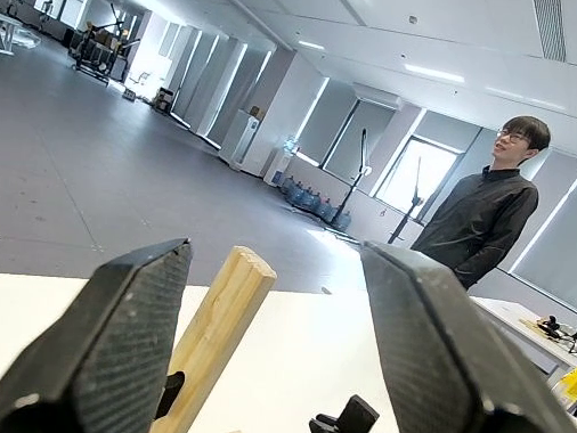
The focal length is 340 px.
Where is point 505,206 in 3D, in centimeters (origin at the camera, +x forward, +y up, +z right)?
(152.5, 4.0, 94.5)

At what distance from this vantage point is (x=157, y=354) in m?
0.08

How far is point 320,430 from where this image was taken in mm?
259

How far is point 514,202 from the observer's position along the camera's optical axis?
1.52 m

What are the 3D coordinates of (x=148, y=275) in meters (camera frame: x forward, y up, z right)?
(0.071, -0.012, -0.029)

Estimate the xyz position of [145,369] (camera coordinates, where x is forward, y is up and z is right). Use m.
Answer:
(0.071, -0.033, -0.030)

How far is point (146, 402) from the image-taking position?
0.235ft

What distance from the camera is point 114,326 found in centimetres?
6.0

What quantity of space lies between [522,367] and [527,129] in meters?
1.86

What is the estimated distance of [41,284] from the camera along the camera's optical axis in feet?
1.43

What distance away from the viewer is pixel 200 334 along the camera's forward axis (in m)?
0.21

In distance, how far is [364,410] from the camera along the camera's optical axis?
0.25 meters

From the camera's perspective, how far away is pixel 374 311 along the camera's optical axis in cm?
8.6
